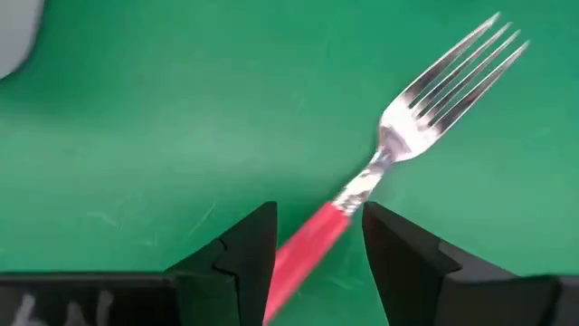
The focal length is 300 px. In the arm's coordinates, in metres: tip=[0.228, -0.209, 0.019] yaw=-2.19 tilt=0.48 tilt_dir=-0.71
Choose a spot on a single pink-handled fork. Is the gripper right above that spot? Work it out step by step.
Single pink-handled fork: pixel (412, 127)
Going straight down, the gripper lands at: (316, 213)
Offset right in the picture ≈ 0.044 m
Offset up in the picture ≈ 0.040 m
Picture right, in the arm's axes = (cos(yaw), sin(yaw)) = (cos(-2.19), sin(-2.19)) = (-0.580, -0.814)
Picture up, in the arm's axes = (-sin(yaw), cos(yaw)) = (0.814, -0.580)
Move = offset right · picture right + offset up · picture up = 0.044 · (-0.580, -0.814) + 0.040 · (0.814, -0.580) = (0.007, -0.059) m
Target = tip + move = (0.228, -0.209) + (0.007, -0.059) = (0.235, -0.268) m
Length of the move = √(0.007² + (-0.059)²) = 0.059 m
Lined up (within 0.02 m)? 0.059 ≥ 0.02, so no
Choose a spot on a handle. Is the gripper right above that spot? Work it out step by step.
Handle: pixel (311, 240)
Going straight down, the gripper lands at: (316, 213)
Offset right in the picture ≈ -0.003 m
Offset up in the picture ≈ -0.011 m
Picture right, in the arm's axes = (cos(yaw), sin(yaw)) = (cos(-2.19), sin(-2.19)) = (-0.580, -0.814)
Picture up, in the arm's axes = (-sin(yaw), cos(yaw)) = (0.814, -0.580)
Move = offset right · picture right + offset up · picture up = -0.003 · (-0.580, -0.814) + (-0.011) · (0.814, -0.580) = (-0.007, 0.009) m
Target = tip + move = (0.228, -0.209) + (-0.007, 0.009) = (0.221, -0.200) m
Length of the move = √((-0.007)² + 0.009²) = 0.011 m
Lined up (within 0.02 m)? 0.011 < 0.02, so yes
